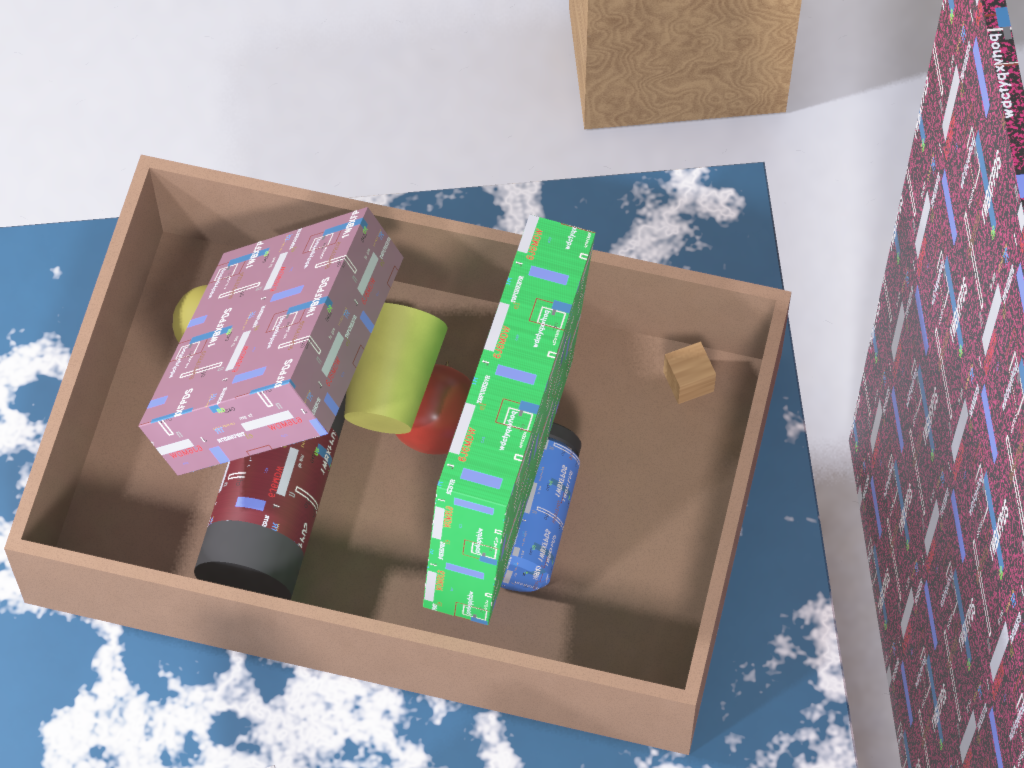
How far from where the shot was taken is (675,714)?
2.566 meters

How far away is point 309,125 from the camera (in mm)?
3707

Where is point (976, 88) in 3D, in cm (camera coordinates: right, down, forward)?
(39.3, -25.0, 259.7)

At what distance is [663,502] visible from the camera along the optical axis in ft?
9.016

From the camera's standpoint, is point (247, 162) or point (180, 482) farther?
point (247, 162)

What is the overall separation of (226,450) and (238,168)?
115.0 cm

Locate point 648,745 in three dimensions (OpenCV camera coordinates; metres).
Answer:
(0.118, 0.312, 2.647)

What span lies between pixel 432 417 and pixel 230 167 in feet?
3.458

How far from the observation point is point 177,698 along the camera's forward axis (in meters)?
2.670

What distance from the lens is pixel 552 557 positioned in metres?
2.675

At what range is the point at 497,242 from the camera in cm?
273.7

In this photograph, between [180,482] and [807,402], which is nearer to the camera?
[180,482]

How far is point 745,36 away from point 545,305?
1.092 m

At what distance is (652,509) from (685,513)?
0.097ft

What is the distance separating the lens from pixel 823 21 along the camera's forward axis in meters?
3.770

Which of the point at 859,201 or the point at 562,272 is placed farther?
the point at 859,201

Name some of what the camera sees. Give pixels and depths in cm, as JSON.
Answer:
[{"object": "cup", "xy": [394, 369], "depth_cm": 265.0}]

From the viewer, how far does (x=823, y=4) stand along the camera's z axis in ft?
12.405
